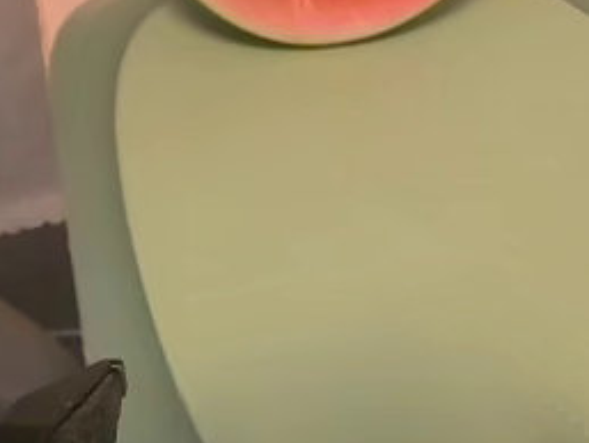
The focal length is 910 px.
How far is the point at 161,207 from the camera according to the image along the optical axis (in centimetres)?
24.8

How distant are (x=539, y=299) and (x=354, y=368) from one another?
5.0 centimetres

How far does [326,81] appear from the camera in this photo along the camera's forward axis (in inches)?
11.50

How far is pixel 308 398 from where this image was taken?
196mm

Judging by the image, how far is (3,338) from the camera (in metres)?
0.580

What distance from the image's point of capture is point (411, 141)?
10.49 inches

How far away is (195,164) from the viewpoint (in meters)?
0.262

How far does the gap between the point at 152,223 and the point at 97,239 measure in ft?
0.049

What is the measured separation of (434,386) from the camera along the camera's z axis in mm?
197

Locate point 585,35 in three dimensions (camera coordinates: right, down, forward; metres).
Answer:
(0.097, -0.061, 0.306)

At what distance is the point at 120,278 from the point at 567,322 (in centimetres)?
11.0

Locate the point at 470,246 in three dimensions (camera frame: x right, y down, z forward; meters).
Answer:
(0.045, 0.007, 0.231)

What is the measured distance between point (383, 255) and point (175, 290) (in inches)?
2.09

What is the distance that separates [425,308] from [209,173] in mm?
78

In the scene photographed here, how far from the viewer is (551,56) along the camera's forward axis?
0.297 meters

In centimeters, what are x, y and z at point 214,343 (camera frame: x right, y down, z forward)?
(-1.9, 2.8, 20.9)

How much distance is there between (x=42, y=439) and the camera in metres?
0.099
